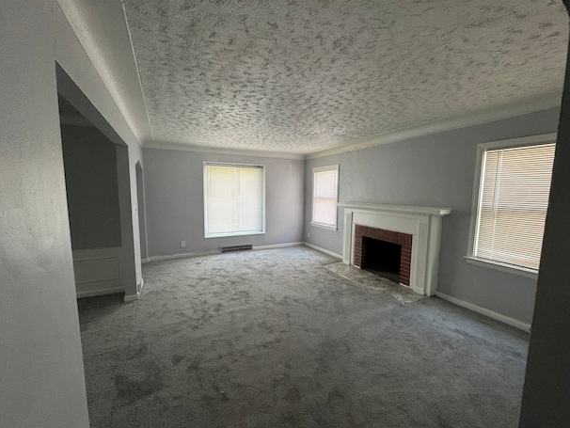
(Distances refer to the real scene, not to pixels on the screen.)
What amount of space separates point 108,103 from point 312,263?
4143mm

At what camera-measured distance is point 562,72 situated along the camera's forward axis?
81.1 inches

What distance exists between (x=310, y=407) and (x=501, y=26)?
8.84ft

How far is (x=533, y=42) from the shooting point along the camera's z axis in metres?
1.63

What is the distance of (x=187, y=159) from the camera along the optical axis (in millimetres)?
5334

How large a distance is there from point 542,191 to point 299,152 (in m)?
4.44

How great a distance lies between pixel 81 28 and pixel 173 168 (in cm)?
398

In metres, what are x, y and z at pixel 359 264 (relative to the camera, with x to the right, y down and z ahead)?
(1.47, 1.01, 4.81)

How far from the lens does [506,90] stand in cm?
241

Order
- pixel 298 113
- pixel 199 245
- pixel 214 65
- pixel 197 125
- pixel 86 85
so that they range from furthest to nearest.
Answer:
pixel 199 245
pixel 197 125
pixel 298 113
pixel 214 65
pixel 86 85

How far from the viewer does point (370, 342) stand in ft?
8.03

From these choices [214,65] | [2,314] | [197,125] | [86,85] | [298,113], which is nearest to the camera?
[2,314]

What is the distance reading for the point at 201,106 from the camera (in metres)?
2.88

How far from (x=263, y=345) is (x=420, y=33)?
2754 millimetres

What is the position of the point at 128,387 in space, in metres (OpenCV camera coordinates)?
(-1.20, 1.33, 1.84)

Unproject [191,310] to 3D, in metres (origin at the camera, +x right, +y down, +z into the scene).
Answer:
(-1.17, 1.21, 3.03)

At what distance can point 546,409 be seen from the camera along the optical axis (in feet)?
2.28

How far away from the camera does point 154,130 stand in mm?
3985

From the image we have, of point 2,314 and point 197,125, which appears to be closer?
point 2,314

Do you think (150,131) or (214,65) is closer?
(214,65)

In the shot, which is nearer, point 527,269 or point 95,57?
point 95,57

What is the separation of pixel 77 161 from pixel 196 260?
2730mm

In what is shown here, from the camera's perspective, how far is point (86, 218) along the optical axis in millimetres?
3341
